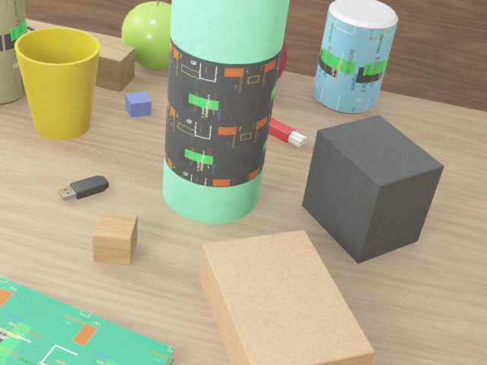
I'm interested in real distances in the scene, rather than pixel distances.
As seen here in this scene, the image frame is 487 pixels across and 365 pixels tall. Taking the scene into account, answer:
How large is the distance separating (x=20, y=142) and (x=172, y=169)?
174mm

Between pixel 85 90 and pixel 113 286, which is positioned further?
pixel 85 90

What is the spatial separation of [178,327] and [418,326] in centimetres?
18.3

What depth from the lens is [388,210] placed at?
0.552m

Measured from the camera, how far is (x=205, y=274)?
52.2 cm

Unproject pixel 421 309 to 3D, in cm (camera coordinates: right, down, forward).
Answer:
(14.1, 10.0, 54.4)

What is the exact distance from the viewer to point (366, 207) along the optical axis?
1.798 feet

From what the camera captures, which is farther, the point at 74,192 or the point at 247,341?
the point at 74,192

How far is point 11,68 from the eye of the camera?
2.251ft

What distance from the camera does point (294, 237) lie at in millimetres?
536

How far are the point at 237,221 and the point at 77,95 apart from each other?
19.3 cm

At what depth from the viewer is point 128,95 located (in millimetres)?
719

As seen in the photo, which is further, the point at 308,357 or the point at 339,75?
the point at 339,75

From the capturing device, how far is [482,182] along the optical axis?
692 mm

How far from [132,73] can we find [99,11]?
0.385 meters

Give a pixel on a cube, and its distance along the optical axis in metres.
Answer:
[115,238], 0.528 metres

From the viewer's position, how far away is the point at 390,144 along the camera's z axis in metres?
0.574

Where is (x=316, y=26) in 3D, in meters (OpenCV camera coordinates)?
(0.110, -0.236, 1.047)

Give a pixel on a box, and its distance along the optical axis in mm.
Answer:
[370,186], 537 mm
